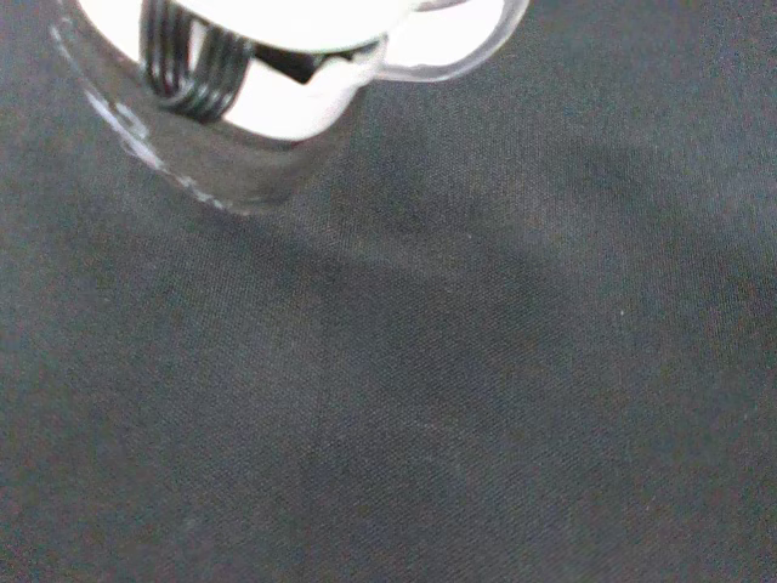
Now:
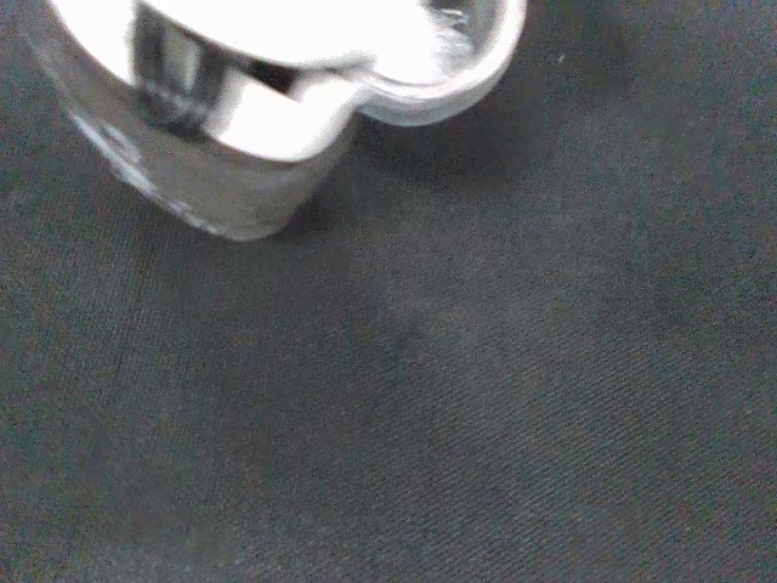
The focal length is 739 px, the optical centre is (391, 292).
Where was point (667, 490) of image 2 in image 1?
out of view
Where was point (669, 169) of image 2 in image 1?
[742, 400]
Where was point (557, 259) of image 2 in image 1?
[652, 507]
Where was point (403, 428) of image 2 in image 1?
out of view
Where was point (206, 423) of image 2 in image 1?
out of view
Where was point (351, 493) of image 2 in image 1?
out of view
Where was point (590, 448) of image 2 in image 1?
out of view
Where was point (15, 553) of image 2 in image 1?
out of view
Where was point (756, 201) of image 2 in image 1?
out of view
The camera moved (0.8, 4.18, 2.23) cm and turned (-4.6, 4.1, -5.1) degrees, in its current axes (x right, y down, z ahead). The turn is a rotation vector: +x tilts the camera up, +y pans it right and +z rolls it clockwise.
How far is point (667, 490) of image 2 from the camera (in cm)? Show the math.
In image 1: out of view, so can't triangulate
Estimated depth ≈ 12.5 cm
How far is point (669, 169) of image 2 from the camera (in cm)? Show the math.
In image 1: (742, 400)
Lens distortion: small
Without the rotation = (742, 400) rotated by (4.6, -4.1, 5.1) degrees = (668, 365)
Parallax in y = 365 - 169 = 196 px
Pixels from centre = 365 - 292 = 73 px
Depth = (focal length × move down - pixels from centre × move ahead) / parallax = (739 × 4.18 - 73 × 2.23) / 196 = (3089.02 - 162.79) / 196 = 2926.23 / 196 = 14.9 cm
